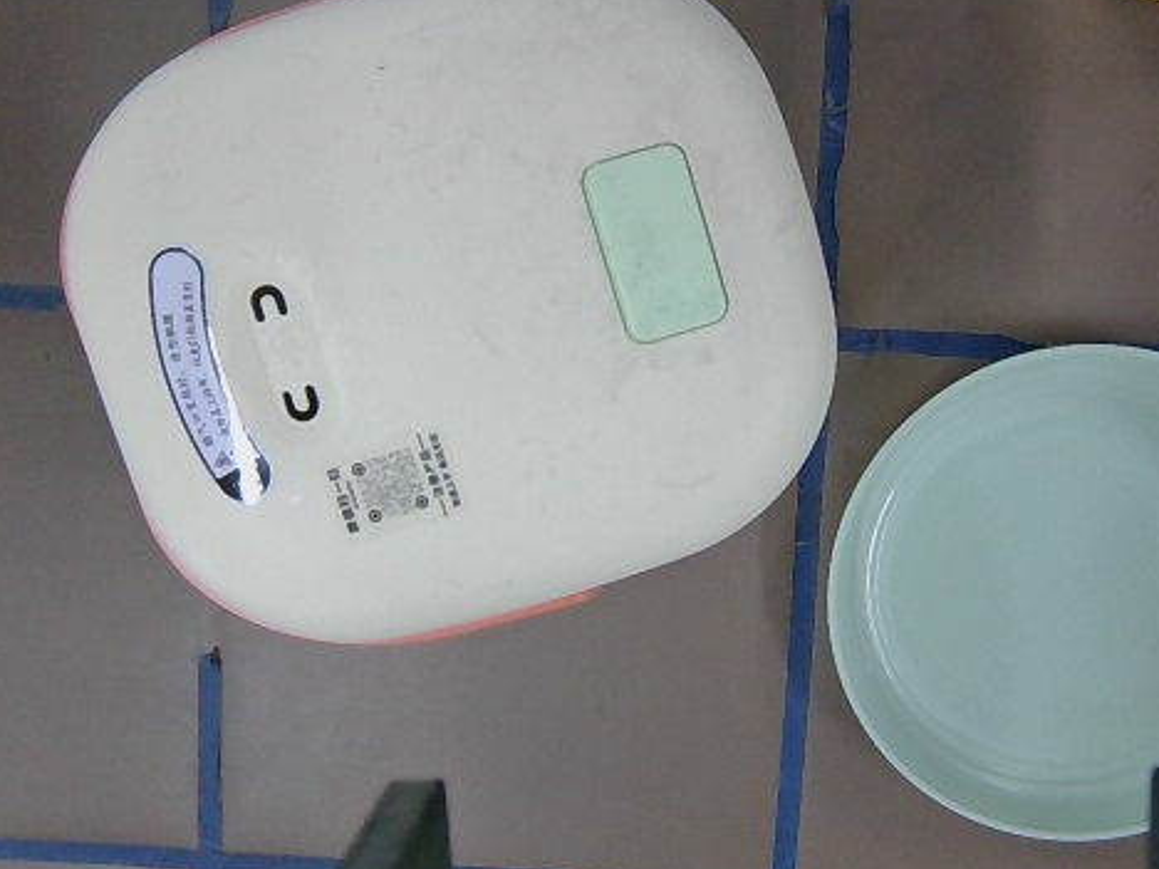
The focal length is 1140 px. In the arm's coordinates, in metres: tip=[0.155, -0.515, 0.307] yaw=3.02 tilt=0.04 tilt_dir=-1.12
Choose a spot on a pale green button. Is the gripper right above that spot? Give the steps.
Pale green button: pixel (642, 201)
Spot straight below the gripper: (757, 480)
Offset right in the picture ≈ -0.029 m
Offset up in the picture ≈ 0.096 m
Picture right, in the arm's axes = (cos(yaw), sin(yaw)) = (cos(3.02), sin(3.02)) = (-0.993, 0.121)
Picture up, in the arm's axes = (-sin(yaw), cos(yaw)) = (-0.121, -0.993)
Move = offset right · picture right + offset up · picture up = -0.029 · (-0.993, 0.121) + 0.096 · (-0.121, -0.993) = (0.017, -0.099) m
Goal = tip + move = (0.155, -0.515) + (0.017, -0.099) = (0.172, -0.614) m
Length of the move = √(0.017² + (-0.099)²) = 0.100 m
Lined up (within 0.02 m)? 0.100 ≥ 0.02, so no
